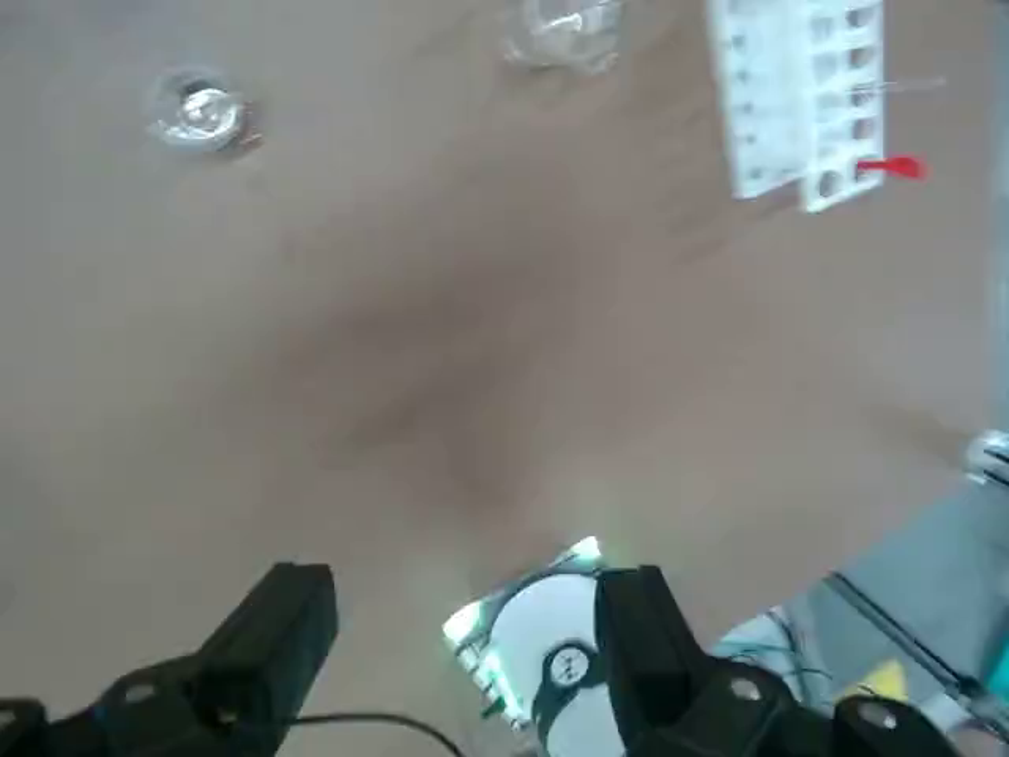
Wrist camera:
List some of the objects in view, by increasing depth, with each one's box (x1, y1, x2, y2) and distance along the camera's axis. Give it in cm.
small clear glass vial: [148, 68, 248, 153]; 42.8 cm
small clear glass vial: [503, 0, 623, 74]; 48.3 cm

